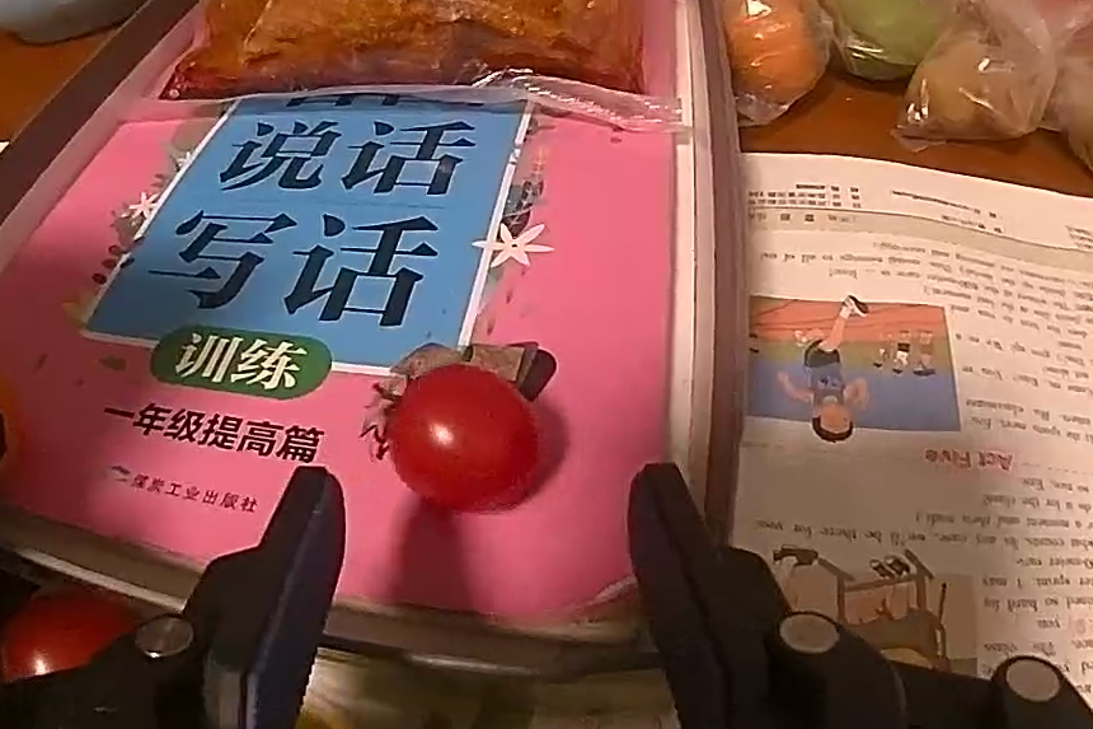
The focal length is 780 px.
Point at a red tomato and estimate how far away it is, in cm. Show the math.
Pixel: (461, 429)
Opposite edges: (388, 447), (535, 429)
Size in the image = √((535 − 388)² + (447 − 429)²) = 148 px
True size ≈ 2.8 cm
Depth = focal length × true size / size in the image = 780 × 2.8 / 148 = 14.8 cm
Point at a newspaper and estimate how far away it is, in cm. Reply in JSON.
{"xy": [1083, 435], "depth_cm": 15.5}
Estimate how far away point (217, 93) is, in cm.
27.7
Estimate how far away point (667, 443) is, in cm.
16.0
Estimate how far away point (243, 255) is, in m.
0.22
